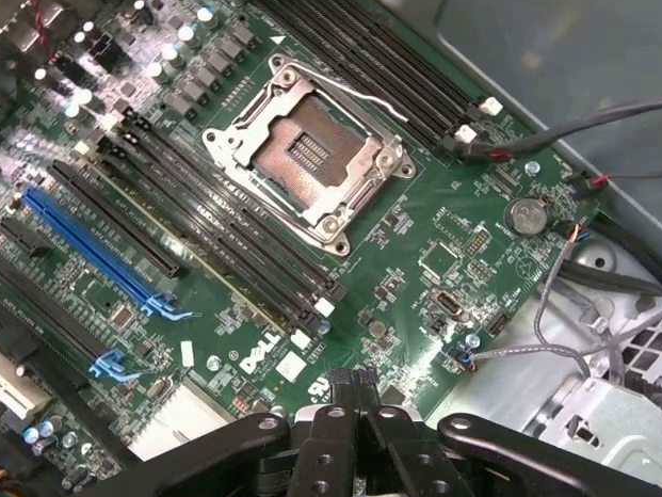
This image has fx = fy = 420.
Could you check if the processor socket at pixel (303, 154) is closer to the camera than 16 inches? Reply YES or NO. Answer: YES
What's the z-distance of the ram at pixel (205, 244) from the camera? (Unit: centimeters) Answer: Approximately 22.8 centimeters.
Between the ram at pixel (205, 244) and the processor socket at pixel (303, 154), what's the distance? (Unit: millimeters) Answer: Straight line: 73 millimeters.
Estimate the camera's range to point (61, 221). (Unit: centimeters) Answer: Point (61, 221) sits about 22.1 centimeters away.
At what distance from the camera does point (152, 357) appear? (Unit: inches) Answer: Close to 9.0 inches.
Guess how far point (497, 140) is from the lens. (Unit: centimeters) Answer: About 23.4 centimeters from the camera.
